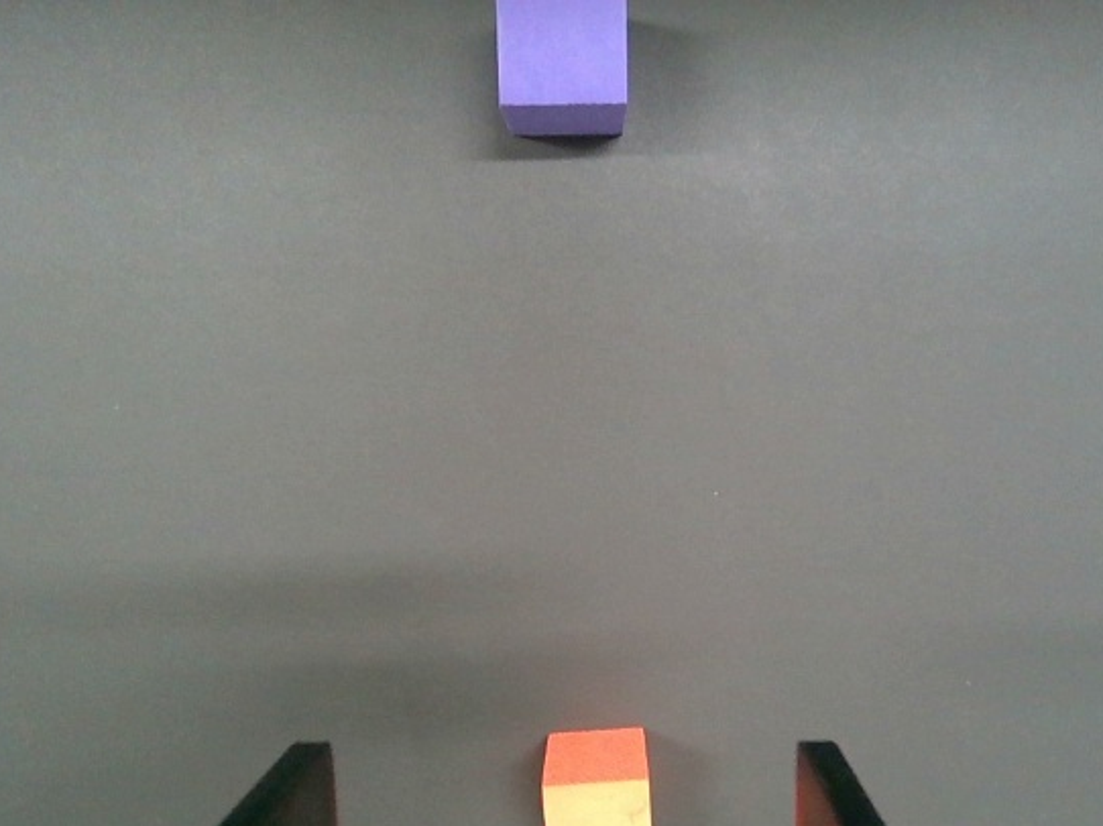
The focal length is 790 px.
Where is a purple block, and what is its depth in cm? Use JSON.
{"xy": [562, 49], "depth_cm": 37.0}
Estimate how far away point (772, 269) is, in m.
0.45
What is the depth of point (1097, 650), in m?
0.49
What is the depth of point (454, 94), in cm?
42.7
